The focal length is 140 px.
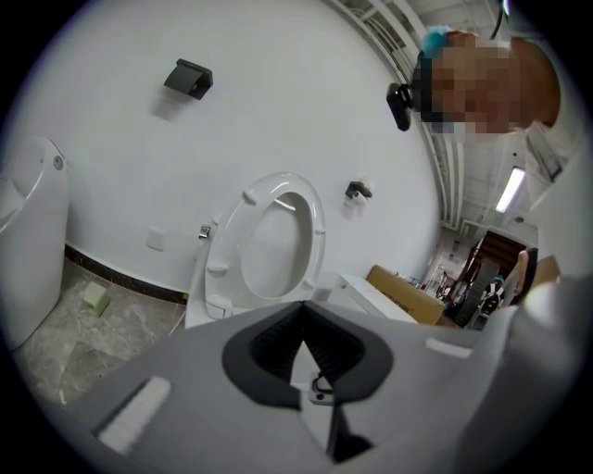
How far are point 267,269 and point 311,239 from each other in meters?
0.172

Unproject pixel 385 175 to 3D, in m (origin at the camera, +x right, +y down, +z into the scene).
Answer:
(0.767, -0.527, 1.050)

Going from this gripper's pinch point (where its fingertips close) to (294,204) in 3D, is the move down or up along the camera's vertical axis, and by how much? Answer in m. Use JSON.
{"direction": "up", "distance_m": 0.152}

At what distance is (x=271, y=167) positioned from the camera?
648 millimetres

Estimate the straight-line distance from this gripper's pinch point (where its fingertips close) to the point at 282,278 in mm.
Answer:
351

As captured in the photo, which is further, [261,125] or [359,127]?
[359,127]

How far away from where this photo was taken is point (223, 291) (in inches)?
12.47

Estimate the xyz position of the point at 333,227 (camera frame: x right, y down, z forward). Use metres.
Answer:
(0.245, -0.058, 0.959)

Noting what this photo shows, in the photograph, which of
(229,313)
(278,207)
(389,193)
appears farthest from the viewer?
(389,193)

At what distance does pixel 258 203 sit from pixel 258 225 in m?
0.077

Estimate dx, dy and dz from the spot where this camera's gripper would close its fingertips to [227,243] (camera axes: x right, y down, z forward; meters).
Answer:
(-0.173, -0.036, 0.197)

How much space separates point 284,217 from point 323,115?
0.710 metres

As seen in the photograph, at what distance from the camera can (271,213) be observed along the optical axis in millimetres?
414

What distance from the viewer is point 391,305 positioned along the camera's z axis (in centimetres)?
80.6

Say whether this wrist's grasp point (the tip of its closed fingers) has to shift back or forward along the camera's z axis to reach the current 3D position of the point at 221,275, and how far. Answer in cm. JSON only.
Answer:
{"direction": "forward", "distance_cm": 19.8}

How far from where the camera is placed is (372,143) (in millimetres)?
885

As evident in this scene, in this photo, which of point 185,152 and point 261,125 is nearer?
point 185,152

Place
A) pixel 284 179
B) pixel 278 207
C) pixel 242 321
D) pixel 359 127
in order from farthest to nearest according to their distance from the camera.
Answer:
pixel 359 127 > pixel 278 207 > pixel 284 179 > pixel 242 321

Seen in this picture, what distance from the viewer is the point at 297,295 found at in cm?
45.2

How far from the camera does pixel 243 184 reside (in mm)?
614

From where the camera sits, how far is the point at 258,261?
40.9 centimetres

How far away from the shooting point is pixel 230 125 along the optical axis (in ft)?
1.622

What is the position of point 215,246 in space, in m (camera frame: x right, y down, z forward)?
(-0.189, 0.026, 0.293)

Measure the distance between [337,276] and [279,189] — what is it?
3.300 feet

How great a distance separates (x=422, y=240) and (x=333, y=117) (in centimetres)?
254.0

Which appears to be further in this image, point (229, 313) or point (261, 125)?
point (261, 125)

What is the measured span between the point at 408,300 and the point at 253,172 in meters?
1.568
